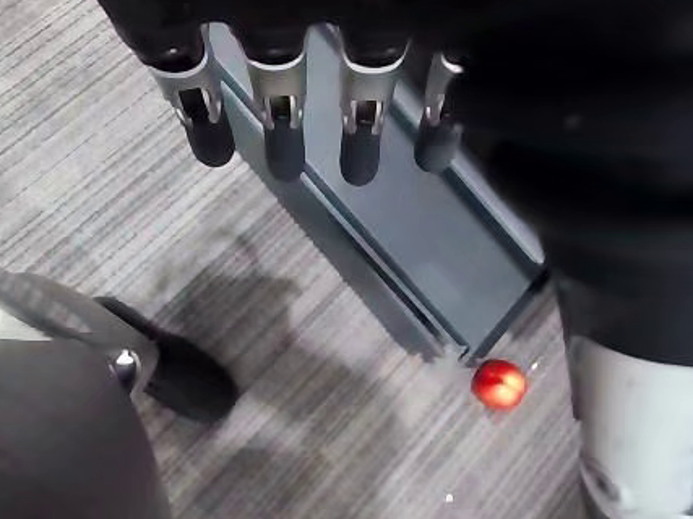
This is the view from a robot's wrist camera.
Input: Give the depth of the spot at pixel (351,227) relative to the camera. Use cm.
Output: 47.2 cm
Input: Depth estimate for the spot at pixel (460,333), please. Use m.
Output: 0.487 m
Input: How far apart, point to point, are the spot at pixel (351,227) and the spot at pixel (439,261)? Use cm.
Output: 9.4 cm
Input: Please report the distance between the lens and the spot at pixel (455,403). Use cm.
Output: 62.0 cm
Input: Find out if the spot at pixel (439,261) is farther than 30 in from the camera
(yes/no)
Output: no
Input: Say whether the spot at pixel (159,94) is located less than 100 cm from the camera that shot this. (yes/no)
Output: yes
